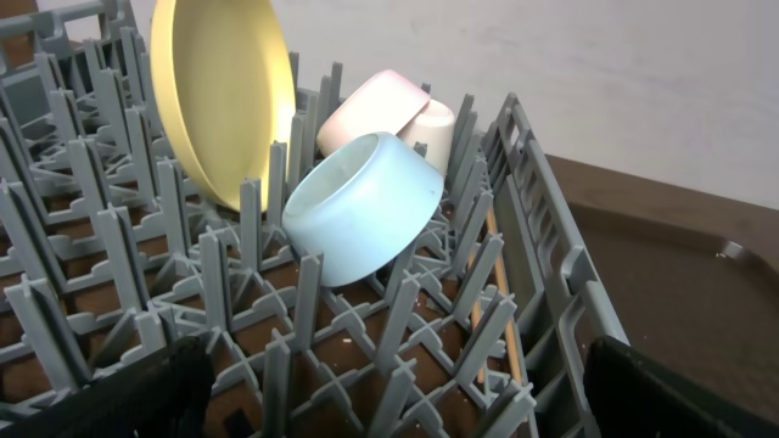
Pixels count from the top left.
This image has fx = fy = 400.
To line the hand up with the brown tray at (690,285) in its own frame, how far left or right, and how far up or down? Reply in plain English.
To center the brown tray at (690,285) on the tool axis, the gripper moves 31 cm to the right and 17 cm down.

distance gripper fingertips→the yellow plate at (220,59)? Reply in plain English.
The gap from the gripper tips to the yellow plate is around 28 cm.

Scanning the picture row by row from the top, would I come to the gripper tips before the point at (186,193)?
No.

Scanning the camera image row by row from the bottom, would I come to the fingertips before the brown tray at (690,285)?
Yes.

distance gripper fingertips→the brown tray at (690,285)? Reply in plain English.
The gap from the gripper tips to the brown tray is around 44 cm.

